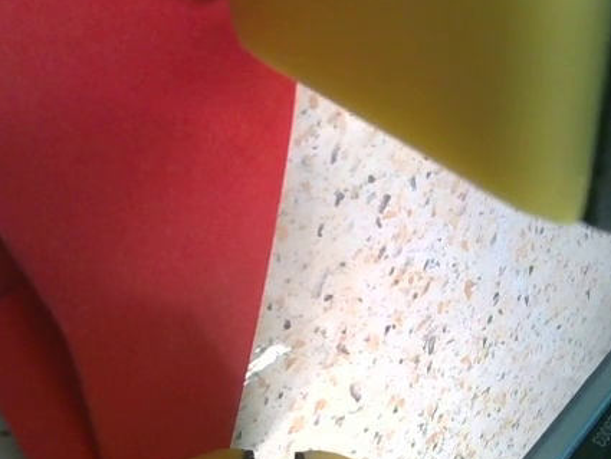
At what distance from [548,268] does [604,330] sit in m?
0.09

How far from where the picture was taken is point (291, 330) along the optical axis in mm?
94

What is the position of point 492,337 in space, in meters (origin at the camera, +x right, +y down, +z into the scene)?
(0.051, 0.030, 0.156)

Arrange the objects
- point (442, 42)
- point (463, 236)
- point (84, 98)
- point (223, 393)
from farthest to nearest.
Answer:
1. point (463, 236)
2. point (223, 393)
3. point (84, 98)
4. point (442, 42)

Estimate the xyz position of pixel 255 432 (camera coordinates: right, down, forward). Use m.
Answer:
(-0.009, 0.035, 0.095)

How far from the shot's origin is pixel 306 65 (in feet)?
0.17

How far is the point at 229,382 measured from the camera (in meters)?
0.08

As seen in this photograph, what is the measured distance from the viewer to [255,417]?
94 mm

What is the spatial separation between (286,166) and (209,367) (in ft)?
0.10

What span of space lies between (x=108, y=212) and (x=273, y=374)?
4.4cm

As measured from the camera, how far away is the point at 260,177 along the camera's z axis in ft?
0.25

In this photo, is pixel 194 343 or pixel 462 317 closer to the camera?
pixel 194 343

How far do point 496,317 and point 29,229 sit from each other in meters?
0.13

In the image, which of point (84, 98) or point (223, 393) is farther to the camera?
point (223, 393)

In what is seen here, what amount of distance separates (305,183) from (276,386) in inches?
1.40

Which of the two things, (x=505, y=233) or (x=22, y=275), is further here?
(x=505, y=233)

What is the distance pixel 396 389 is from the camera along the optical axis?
0.415 feet

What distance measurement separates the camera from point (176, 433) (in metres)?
0.08

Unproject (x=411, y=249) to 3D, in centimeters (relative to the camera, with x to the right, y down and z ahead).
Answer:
(2.1, 0.4, 11.3)

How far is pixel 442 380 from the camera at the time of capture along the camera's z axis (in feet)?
0.47

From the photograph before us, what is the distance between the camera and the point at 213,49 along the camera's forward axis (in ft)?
0.22

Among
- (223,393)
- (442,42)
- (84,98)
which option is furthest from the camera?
(223,393)
